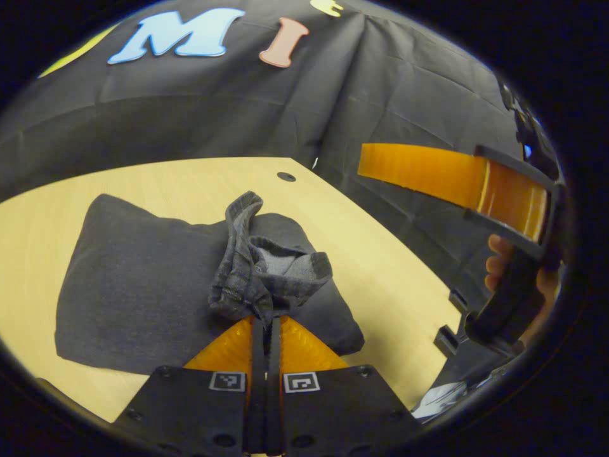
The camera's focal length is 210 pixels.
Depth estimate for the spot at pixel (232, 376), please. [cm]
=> approximately 6.2 centimetres
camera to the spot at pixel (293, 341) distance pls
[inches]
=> approximately 4.2 inches
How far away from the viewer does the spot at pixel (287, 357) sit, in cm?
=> approximately 8.9 centimetres
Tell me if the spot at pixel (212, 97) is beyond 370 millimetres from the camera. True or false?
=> true
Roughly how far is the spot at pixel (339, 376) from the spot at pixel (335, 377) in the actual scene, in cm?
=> approximately 0.2 centimetres
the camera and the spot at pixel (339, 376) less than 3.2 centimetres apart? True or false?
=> false
